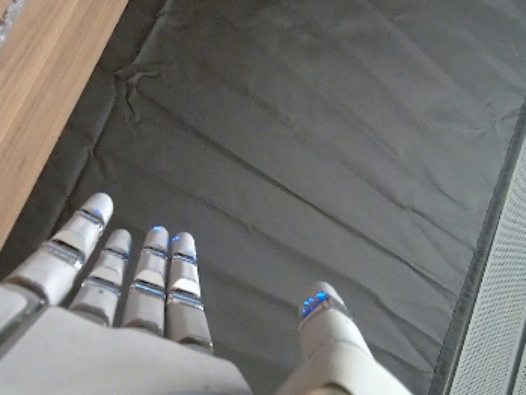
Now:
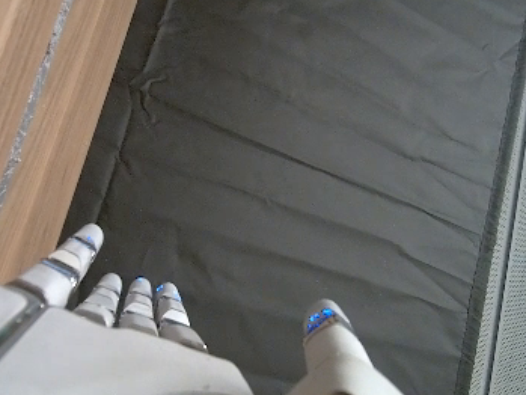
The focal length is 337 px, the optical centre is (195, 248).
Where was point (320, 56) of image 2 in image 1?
[325, 83]
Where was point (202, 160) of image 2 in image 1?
[185, 172]
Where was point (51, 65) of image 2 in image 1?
[8, 39]
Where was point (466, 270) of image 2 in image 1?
[439, 330]
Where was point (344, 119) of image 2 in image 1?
[340, 154]
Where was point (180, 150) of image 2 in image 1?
[162, 156]
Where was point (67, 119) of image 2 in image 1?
[29, 104]
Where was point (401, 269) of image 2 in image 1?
[375, 319]
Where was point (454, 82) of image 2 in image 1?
[454, 135]
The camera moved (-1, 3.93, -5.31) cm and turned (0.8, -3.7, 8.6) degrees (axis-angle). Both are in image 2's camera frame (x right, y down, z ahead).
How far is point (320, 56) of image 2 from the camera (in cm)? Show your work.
Match in image 1: (325, 83)
Lens distortion: small, but non-square pixels can throw off triangulation
Estimated depth ≈ 66.3 cm
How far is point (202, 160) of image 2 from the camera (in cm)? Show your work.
Match in image 1: (185, 172)
Lens distortion: small, but non-square pixels can throw off triangulation
Estimated depth ≈ 60.6 cm
